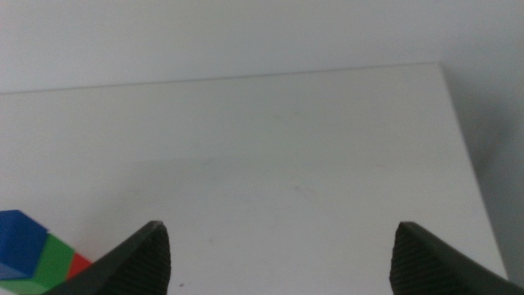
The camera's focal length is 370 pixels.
Prompt: Is the blue cube at pixel <20, 236> to the gripper's left or to its right?
Response: left

Prompt: Q: in the end effector's frame, how should the end effector translate to align with the green cube at pixel <50, 261>?
Response: left 8.9 inches, then down 6.7 inches

Prompt: Along the approach vector, what's the offset from the TCP to the blue cube at pixel <20, 236>?
Response: 7.8 inches

Prompt: How far must the jaws travel forward to reach the level of the green cube at pixel <50, 261>?
Response: 8.6 inches

